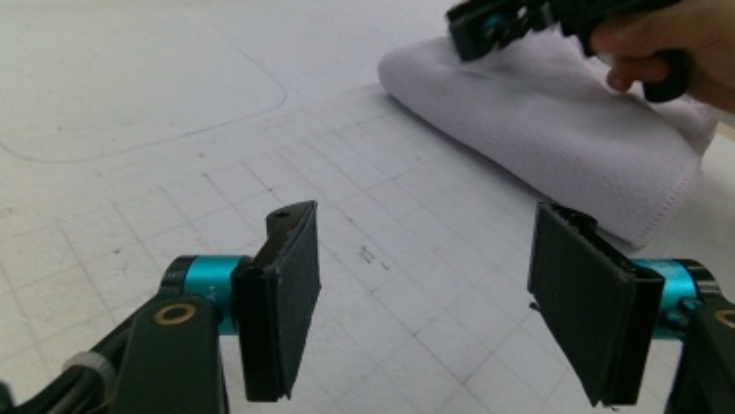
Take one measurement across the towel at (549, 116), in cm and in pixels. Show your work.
Physical span ~ 18.1 cm
Edges: (406, 47), (694, 187)
Span in pixels = sqrt((694 - 406)**2 + (187 - 47)**2) = 320 px
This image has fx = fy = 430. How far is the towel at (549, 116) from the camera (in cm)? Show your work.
Distance = focal length * physical span / span in pixels = 430 * 18.1 / 320 = 24.3 cm
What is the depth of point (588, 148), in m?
0.221
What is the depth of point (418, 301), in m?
0.173
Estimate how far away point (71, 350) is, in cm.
12.9
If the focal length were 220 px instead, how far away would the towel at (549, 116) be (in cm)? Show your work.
Distance = focal length * physical span / span in pixels = 220 * 18.1 / 320 = 12.4 cm
